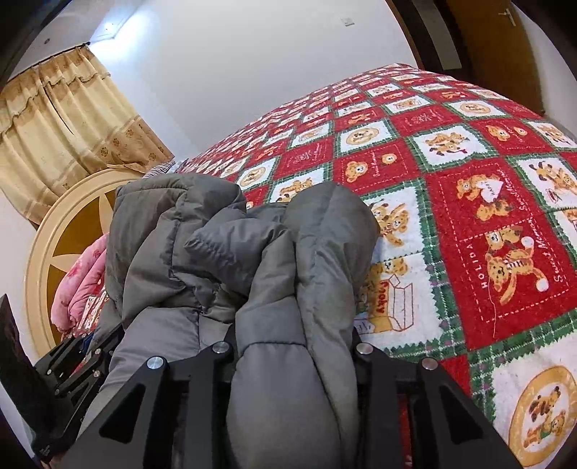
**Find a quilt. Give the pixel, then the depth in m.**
column 469, row 180, 0.130 metres

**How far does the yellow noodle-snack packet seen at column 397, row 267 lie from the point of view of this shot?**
yellow noodle-snack packet not visible

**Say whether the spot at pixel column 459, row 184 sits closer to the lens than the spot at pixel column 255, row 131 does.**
yes

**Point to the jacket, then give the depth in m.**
column 299, row 274, 0.098 metres

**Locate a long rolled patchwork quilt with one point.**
no long rolled patchwork quilt in this image

